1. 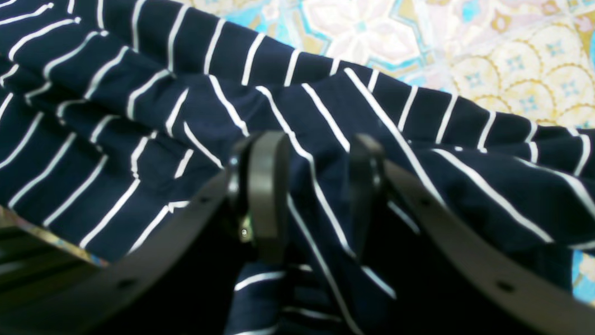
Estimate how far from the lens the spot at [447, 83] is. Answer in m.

0.197 m

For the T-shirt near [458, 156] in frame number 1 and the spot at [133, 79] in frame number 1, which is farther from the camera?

the spot at [133, 79] in frame number 1

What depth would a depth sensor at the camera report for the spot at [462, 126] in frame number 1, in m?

0.166 m

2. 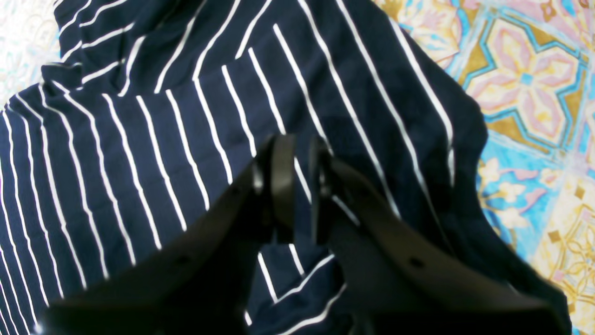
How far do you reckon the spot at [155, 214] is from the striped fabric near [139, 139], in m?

0.065 m

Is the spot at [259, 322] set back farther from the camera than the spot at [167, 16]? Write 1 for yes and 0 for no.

0

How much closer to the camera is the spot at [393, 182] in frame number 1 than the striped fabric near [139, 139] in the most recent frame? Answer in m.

0.126 m

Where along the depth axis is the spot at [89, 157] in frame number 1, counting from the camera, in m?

0.207 m

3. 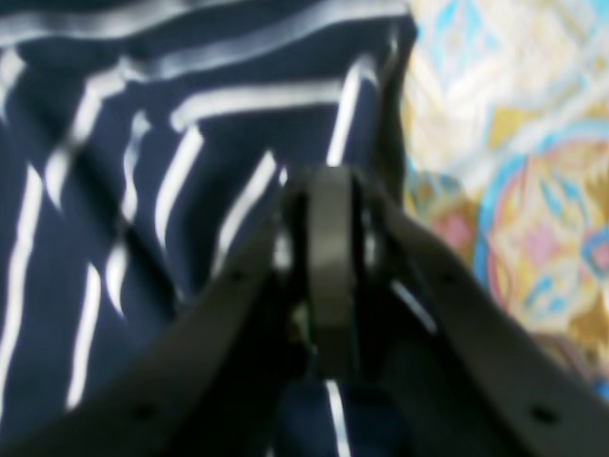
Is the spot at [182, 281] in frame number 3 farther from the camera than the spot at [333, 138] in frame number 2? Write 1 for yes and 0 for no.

0

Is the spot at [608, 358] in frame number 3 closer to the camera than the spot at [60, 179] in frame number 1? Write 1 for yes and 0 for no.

1

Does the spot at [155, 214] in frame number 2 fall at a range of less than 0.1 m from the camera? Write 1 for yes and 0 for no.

0

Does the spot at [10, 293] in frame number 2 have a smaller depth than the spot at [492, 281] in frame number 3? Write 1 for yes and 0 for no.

0

